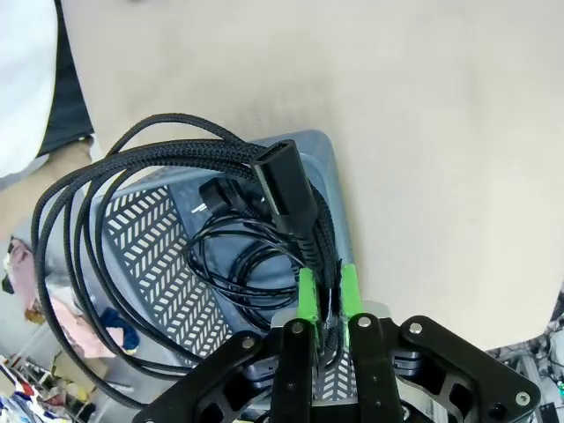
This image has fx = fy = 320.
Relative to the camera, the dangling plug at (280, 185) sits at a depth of 11.0cm.
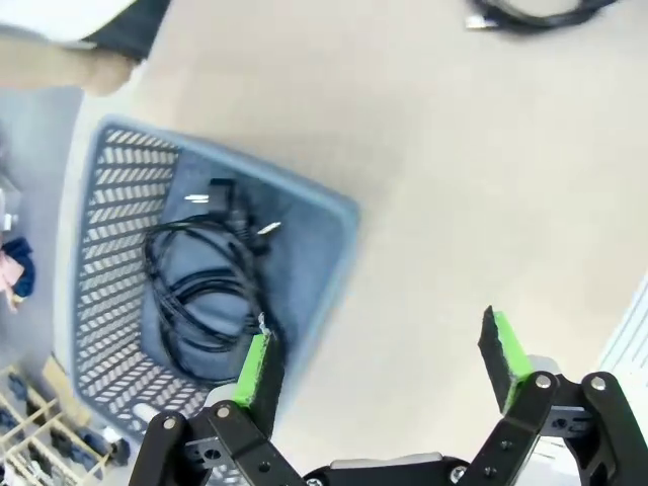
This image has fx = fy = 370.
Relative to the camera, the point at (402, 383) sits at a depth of 36.3cm.
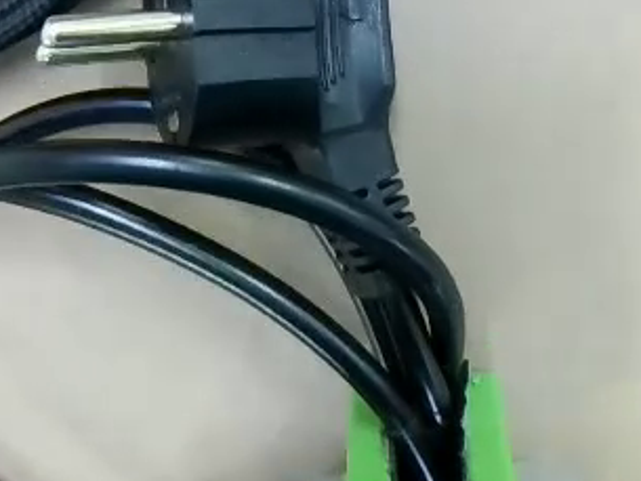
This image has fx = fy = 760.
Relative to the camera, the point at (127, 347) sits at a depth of 16.5cm.
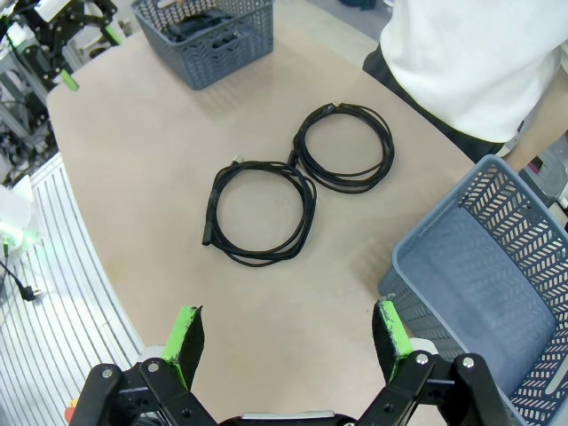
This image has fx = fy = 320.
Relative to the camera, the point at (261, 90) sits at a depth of 57.9cm.
